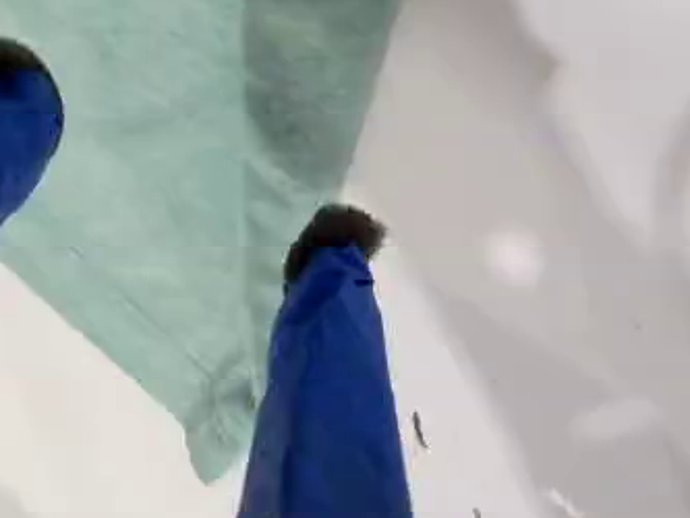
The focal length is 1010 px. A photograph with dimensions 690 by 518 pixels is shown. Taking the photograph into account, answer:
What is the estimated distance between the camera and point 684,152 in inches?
8.90

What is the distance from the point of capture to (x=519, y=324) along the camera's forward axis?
256 mm

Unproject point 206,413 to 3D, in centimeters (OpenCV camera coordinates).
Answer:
(-4.4, 4.9, 31.6)

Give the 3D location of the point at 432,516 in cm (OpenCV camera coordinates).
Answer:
(2.5, 7.4, 28.8)

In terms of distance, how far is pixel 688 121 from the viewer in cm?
22.4

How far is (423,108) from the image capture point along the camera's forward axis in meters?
0.245

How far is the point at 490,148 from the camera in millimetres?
244

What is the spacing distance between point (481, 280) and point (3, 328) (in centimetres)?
17.1

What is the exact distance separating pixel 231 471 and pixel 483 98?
0.150 meters

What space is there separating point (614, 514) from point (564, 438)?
0.080 ft

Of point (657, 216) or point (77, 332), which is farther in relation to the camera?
point (77, 332)

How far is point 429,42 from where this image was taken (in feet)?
0.784

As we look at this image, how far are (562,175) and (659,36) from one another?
0.037 metres

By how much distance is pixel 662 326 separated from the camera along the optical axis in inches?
9.54

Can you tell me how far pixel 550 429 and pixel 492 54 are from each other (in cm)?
9.6

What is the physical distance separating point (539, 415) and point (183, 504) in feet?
0.441

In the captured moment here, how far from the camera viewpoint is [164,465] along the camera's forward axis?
1.090 feet

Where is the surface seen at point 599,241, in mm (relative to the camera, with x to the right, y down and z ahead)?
(59, -4, 241)

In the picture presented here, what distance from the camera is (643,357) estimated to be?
24.7cm
